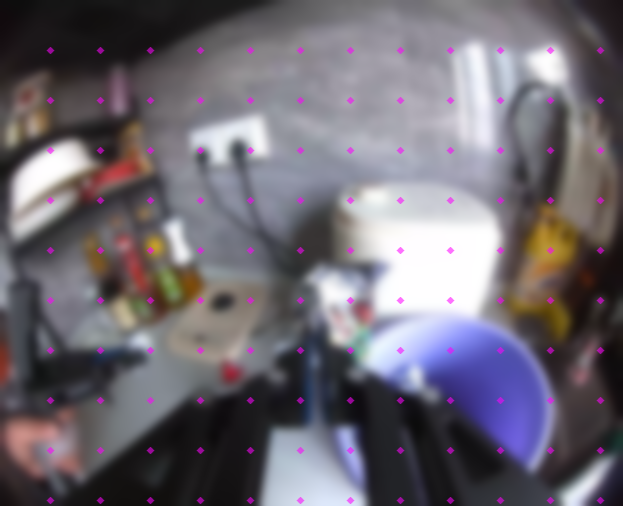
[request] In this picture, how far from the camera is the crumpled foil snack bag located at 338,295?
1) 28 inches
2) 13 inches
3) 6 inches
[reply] 3
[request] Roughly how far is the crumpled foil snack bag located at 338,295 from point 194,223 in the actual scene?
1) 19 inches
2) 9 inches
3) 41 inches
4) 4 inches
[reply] 1
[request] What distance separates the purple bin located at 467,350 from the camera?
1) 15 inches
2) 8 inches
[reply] 2
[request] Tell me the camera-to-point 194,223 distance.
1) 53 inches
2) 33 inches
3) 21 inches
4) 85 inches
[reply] 3
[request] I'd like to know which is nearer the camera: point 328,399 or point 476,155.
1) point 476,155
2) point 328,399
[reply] 2
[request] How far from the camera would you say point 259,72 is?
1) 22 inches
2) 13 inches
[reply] 2
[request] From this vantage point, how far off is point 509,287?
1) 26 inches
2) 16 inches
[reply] 2
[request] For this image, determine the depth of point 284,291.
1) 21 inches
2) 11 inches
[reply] 1
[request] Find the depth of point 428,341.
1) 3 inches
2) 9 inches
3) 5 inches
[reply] 2
